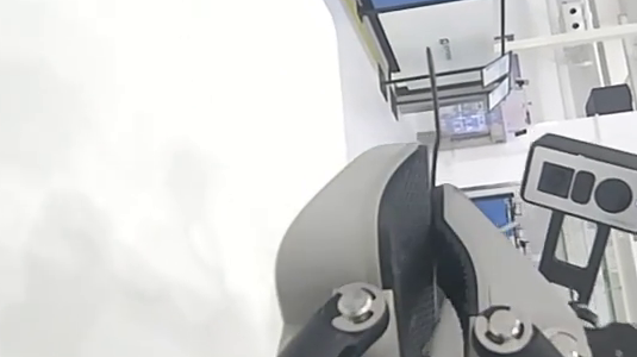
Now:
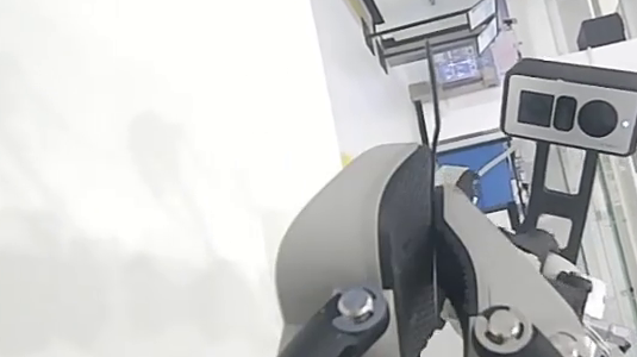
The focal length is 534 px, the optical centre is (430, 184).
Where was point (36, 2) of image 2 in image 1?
[98, 34]
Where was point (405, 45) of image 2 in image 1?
[417, 95]
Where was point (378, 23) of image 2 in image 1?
[393, 71]
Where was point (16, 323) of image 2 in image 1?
[38, 336]
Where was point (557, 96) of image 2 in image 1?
[577, 171]
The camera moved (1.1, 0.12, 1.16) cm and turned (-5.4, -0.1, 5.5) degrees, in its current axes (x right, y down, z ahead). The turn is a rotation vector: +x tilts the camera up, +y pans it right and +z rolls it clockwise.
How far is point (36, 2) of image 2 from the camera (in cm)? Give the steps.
In image 1: (98, 34)
Lens distortion: small
Corrected for the turn = (98, 34) rotated by (5.4, 0.1, -5.5) degrees = (74, 12)
Parallax in x = 74 - 36 = 38 px
Pixels from centre = 74 - 430 = -356 px
Depth = (focal length * move right - pixels from centre * move ahead) / parallax = (534 * 1.1 - (-356) * 1.16) / 38 = (587.4 - (-412.96)) / 38 = 1000.36 / 38 = 26.3 cm
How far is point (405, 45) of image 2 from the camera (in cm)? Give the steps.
In image 1: (417, 95)
Lens distortion: small
Corrected for the turn = (417, 95) rotated by (5.4, 0.1, -5.5) degrees = (407, 44)
Parallax in x = 407 - 405 = 2 px, too small to triangulate
Depth by eye: about 454.3 cm
